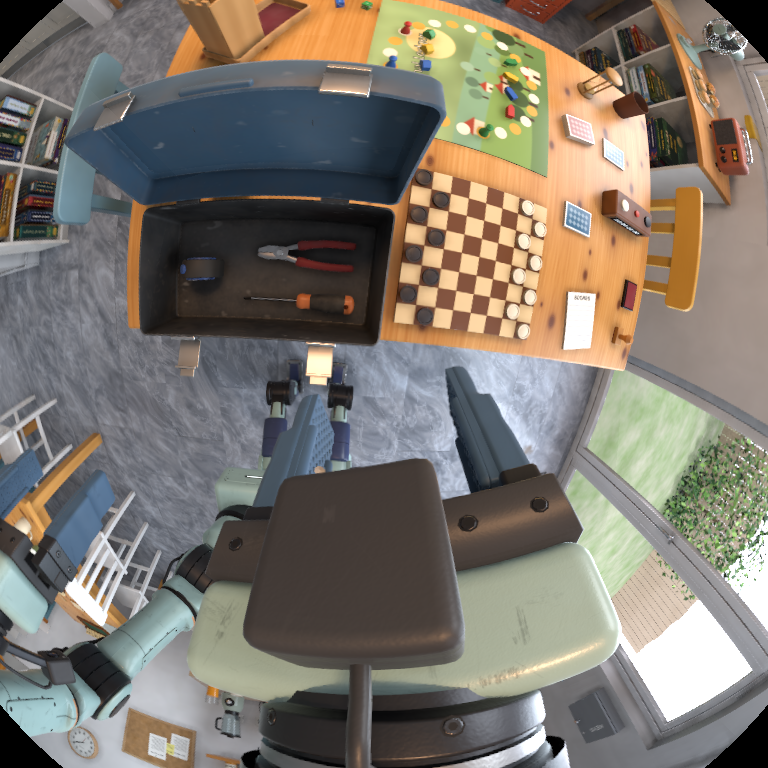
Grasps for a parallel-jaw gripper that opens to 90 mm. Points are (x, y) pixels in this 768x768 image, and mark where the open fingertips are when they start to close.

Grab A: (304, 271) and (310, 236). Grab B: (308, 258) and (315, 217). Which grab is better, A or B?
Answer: A

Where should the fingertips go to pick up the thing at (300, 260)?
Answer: [[303, 273], [309, 233]]

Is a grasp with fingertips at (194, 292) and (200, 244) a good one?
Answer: Yes

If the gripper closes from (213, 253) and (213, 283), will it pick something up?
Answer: Yes

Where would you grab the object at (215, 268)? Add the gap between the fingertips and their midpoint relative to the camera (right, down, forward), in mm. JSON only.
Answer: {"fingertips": [[201, 285], [203, 251]], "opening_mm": 60, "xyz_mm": [-315, -200, 432]}

